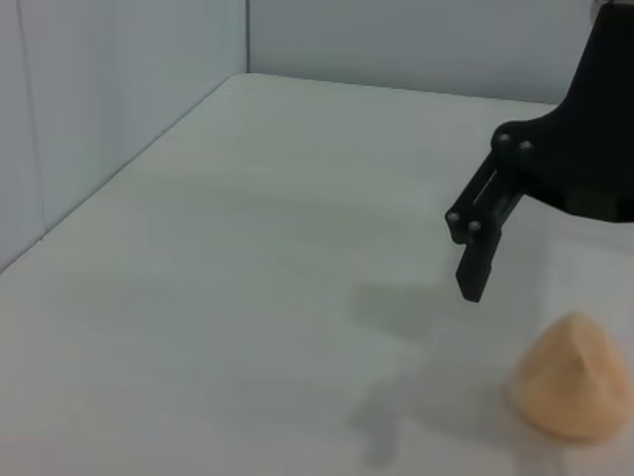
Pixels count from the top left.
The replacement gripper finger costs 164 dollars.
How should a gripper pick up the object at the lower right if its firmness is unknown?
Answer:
Close on it slowly and with light pressure, in case it is soft or easily crushed.
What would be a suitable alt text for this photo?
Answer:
A black gripper finger hovers over a pale surface near a rounded, peaked orange-tan object.
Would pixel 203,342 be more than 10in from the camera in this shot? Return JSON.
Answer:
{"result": true}
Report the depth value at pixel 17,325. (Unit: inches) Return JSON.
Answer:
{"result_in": 21.0}
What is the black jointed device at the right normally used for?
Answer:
Gripping and picking up objects
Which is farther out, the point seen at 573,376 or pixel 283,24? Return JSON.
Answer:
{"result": "pixel 283,24"}
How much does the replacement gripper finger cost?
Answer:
The replacement gripper finger costs 164 dollars.
